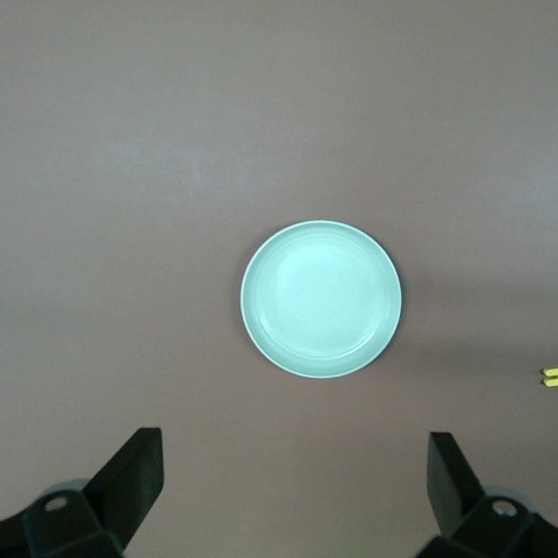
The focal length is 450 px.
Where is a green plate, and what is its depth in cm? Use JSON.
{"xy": [319, 298], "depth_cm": 58.2}
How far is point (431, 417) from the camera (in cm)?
60.9
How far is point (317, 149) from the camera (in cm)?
55.9
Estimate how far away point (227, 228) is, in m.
0.57
